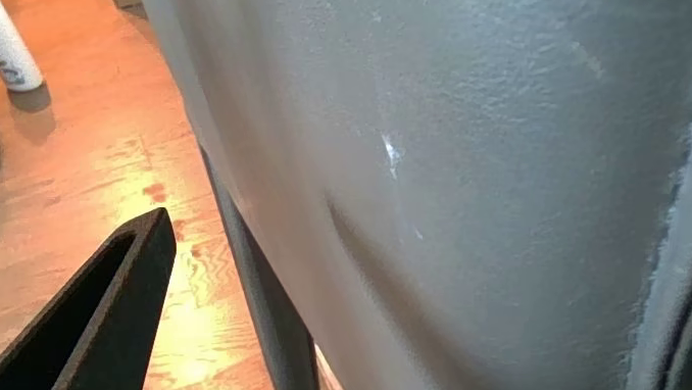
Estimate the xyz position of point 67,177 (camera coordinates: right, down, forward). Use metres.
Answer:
(-0.522, -0.031, 1.264)

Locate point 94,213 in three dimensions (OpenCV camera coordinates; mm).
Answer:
(-439, 35, 1170)

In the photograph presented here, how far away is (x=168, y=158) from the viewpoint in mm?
1255

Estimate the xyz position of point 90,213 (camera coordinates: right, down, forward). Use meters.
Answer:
(-0.447, 0.036, 1.172)

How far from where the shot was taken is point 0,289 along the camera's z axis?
3.502 feet

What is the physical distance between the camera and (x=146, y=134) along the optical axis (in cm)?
132.8

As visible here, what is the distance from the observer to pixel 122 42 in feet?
5.399

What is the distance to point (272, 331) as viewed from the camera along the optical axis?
0.560 metres

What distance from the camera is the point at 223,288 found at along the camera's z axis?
1.009 meters

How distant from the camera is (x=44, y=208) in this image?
1206 millimetres

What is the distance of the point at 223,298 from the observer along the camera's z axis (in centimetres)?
99.0

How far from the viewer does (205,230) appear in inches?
43.58

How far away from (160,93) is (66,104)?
21.9 centimetres
